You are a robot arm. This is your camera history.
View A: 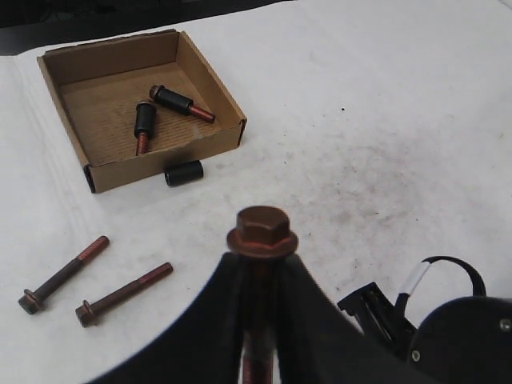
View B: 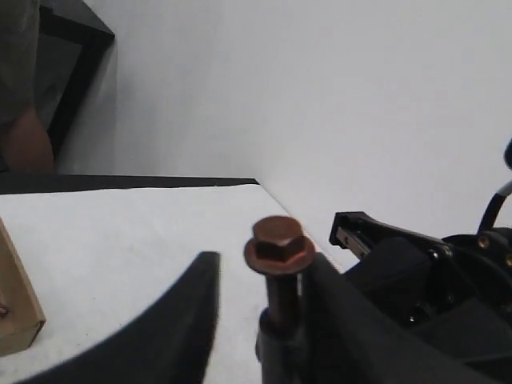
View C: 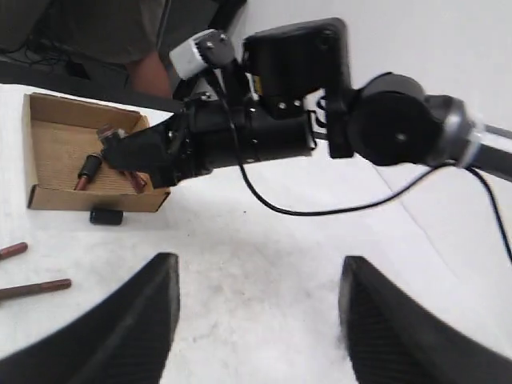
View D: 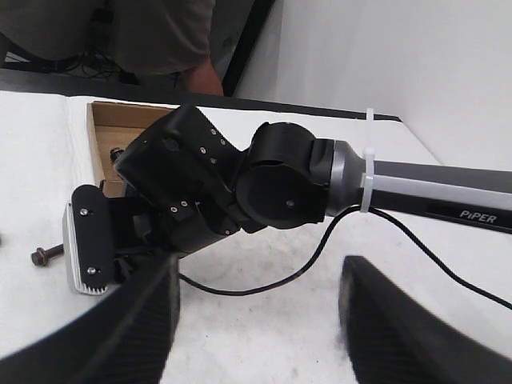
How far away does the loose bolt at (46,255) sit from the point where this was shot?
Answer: About 15.9 inches.
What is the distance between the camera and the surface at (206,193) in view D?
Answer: Maybe 11.9 inches.
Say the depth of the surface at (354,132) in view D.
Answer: Roughly 34.5 inches.
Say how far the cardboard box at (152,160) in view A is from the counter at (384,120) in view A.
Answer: Approximately 11.0 inches.
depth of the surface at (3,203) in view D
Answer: Its depth is about 17.4 inches.
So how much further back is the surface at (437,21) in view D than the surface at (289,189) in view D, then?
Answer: That's about 23.3 inches.
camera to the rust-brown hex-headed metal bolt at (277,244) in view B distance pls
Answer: Around 3.9 inches.
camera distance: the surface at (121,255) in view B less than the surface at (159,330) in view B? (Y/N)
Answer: N
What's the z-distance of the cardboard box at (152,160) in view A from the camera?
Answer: That's 13.9 inches.
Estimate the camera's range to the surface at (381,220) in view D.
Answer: Looks like 26.9 inches.
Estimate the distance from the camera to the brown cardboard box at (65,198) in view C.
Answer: It's about 17.1 inches away.
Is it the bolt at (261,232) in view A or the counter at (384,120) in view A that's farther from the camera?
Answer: That's the counter.
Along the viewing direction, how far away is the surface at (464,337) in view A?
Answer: About 7.2 inches from the camera.
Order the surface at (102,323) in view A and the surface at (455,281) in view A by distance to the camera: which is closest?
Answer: The surface at (102,323) in view A, it seems.
